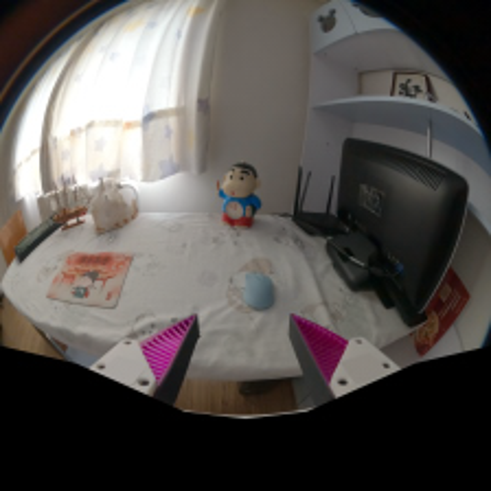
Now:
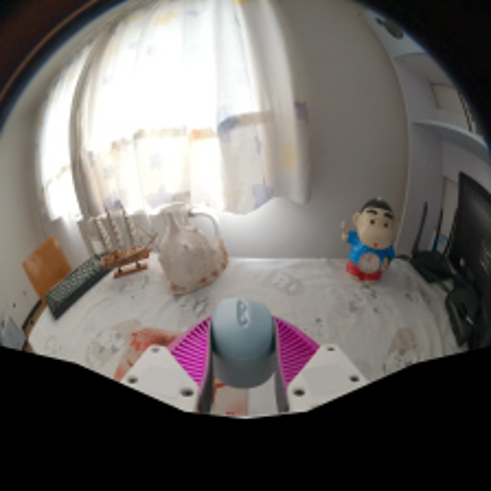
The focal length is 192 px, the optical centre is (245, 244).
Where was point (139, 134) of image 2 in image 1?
[90, 124]
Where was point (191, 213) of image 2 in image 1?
[120, 185]
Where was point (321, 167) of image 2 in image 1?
[218, 148]
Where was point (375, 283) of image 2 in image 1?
[245, 228]
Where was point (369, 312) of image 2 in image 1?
[228, 244]
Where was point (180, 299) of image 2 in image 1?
[101, 235]
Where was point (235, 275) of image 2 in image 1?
[139, 222]
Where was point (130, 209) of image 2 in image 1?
[78, 183]
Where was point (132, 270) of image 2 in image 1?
[74, 224]
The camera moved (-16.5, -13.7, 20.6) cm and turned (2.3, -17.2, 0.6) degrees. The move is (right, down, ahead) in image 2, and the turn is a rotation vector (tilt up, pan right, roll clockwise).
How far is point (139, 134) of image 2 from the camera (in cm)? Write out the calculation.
Match in image 1: (90, 124)
Lens distortion: too large to triangulate
Depth ≈ 55.8 cm
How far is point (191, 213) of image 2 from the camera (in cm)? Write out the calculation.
Match in image 1: (120, 185)
Lens distortion: too large to triangulate
Depth ≈ 76.5 cm
